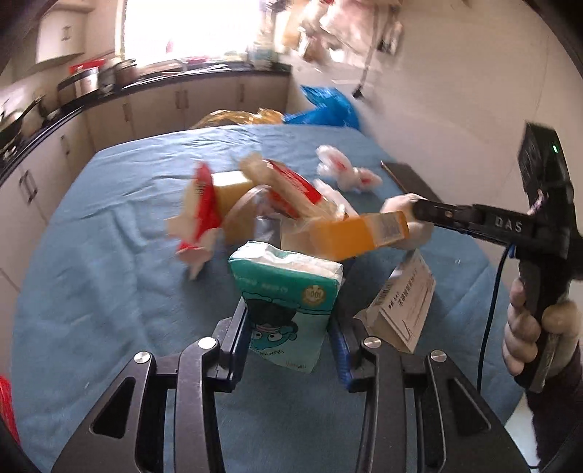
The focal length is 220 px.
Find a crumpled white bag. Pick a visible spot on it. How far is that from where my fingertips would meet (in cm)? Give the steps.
Where the fingertips would meet: pixel (290, 300), depth ≈ 13.1 cm
Crumpled white bag: pixel (346, 170), depth ≈ 31.0 cm
Forward = object depth - fingertip depth = 31.0 - 13.1 = 17.9 cm
Right of the fingertips ≈ 8.3 cm
Down from the fingertips ≈ -14.0 cm
Distance = √(forward² + right² + down²) = √(17.9² + 8.3² + (-14.0)²) = 24.2 cm
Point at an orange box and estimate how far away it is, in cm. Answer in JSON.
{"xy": [364, 238], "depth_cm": 12.5}
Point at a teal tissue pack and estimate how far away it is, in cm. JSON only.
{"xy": [287, 298], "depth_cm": 9.0}
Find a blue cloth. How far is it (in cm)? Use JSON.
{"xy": [109, 291], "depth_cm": 16.3}
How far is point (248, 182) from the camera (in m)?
0.193
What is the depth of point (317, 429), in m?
0.117
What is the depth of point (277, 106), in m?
1.336
